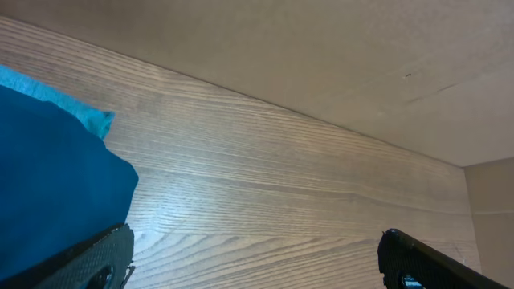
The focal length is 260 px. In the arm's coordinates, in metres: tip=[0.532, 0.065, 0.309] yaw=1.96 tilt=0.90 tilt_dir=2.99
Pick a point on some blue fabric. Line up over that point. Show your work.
Blue fabric: at (68, 183)
Going straight down, the gripper lands at: (127, 223)
Gap right in the image: about -0.067 m
Gap up in the image: about 0.033 m
Image right, in the arm's axes = (cos(yaw), sin(yaw)) = (cos(1.96), sin(1.96)) = (-0.379, 0.925)
Image up, in the arm's axes = (-sin(yaw), cos(yaw)) = (-0.925, -0.379)
Move = gap right * image right + gap up * image up = -0.067 * (-0.379, 0.925) + 0.033 * (-0.925, -0.379) = (-0.005, -0.074) m
Goal = tip + move = (0.532, 0.065) + (-0.005, -0.074) = (0.527, -0.009) m
Distance to move = sqrt((-0.005)^2 + (-0.074)^2) = 0.074 m
Lined up before the move (within 0.02 m)? 0.074 >= 0.02, so no
